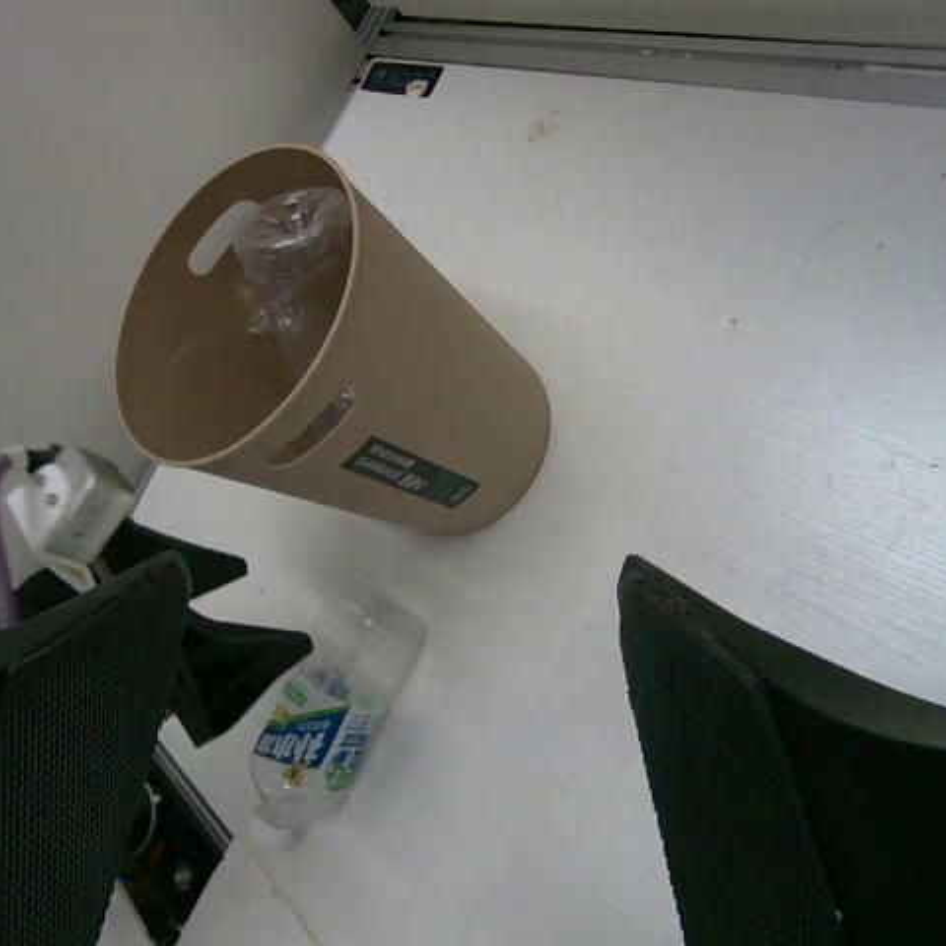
Operator: Judging by the image, how wide do you think the tan round bin located at x=434, y=395 is?
Robot: 16.8cm
